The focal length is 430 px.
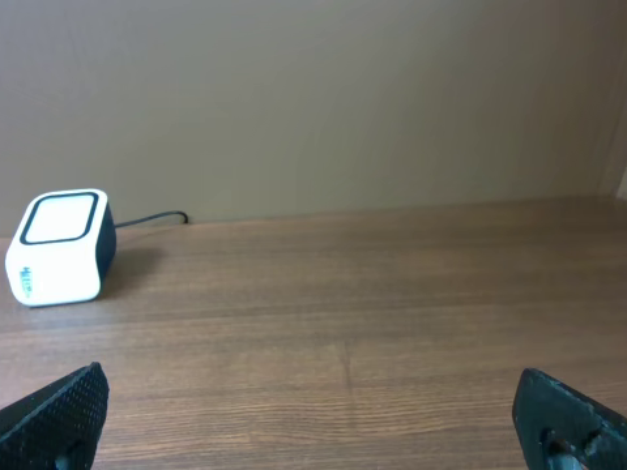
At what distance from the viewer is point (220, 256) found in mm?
528

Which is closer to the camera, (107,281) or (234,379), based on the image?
(234,379)

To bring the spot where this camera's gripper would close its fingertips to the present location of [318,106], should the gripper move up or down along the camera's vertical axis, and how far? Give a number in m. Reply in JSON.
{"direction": "up", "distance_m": 0.207}

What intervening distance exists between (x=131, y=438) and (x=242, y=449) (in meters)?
0.080

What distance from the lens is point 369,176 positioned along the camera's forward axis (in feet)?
2.023

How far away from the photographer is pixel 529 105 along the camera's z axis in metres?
0.588

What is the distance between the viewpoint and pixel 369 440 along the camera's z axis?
0.941ft

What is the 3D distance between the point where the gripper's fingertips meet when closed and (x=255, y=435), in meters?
0.229

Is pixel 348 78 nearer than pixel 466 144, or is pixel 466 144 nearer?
pixel 348 78

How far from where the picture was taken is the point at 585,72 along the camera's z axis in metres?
0.574

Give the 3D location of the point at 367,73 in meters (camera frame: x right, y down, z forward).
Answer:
(0.071, -0.211, 0.552)

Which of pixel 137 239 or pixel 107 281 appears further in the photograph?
pixel 137 239

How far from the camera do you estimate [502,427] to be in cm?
29.2

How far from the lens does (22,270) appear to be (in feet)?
1.394

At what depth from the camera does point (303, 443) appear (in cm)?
28.7

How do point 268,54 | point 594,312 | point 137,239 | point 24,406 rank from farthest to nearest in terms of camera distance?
point 137,239, point 268,54, point 594,312, point 24,406

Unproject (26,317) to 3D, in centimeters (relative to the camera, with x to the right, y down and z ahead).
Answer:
(-29.2, 8.5, 42.7)

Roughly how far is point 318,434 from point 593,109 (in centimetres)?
59.2

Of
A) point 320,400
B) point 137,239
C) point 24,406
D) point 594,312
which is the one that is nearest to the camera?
point 24,406

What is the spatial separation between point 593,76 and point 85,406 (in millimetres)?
702

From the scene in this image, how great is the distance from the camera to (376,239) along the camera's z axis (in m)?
0.552

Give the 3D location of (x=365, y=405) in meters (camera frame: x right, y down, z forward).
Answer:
(0.038, 0.126, 0.314)

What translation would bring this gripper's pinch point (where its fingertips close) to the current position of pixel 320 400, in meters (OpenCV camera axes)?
(0.006, 0.090, 0.225)

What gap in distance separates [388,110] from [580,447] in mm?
547

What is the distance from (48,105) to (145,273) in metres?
0.257

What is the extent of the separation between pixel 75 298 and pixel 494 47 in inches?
23.19

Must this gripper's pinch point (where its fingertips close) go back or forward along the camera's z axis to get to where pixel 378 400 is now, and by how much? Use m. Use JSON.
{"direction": "forward", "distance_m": 0.223}
